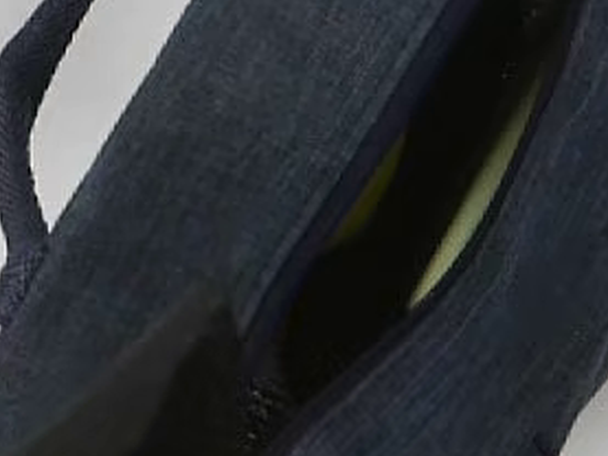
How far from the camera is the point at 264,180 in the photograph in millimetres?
230

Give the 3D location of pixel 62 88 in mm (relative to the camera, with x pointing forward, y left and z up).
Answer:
(446, 96, 56)

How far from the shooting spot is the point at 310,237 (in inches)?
9.02

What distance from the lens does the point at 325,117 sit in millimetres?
225

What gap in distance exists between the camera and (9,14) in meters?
0.452

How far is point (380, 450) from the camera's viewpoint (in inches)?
9.27

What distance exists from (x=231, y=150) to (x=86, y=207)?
3.3 centimetres

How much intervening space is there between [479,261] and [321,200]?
3.7cm

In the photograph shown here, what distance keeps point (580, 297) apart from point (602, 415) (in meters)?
0.183

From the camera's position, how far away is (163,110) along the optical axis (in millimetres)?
235

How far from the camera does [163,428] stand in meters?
0.093

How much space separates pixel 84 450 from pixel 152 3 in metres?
0.369

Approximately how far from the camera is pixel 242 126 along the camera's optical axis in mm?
230

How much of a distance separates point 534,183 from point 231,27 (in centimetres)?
7.3

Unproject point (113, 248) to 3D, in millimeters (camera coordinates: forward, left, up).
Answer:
(237, 40, -4)

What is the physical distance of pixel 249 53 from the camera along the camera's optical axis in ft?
0.753

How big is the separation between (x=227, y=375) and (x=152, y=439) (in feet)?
0.077

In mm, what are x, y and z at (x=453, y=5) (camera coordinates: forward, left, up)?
(219, -31, 46)
